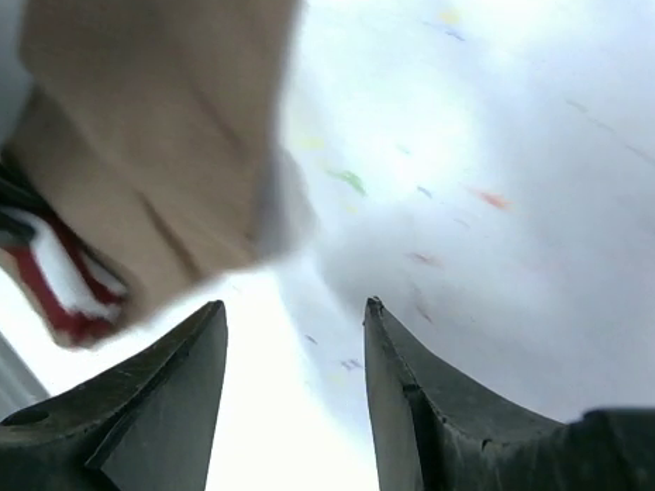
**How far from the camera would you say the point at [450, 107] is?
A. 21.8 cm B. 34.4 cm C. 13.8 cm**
C

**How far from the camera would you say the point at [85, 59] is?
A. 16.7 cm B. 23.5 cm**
A

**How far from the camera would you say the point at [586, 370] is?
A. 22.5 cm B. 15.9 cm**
B

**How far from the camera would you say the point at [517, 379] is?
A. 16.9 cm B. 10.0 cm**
A

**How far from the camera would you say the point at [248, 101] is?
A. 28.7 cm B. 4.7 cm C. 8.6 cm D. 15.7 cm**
D

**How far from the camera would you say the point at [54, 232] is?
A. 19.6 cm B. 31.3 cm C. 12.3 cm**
A

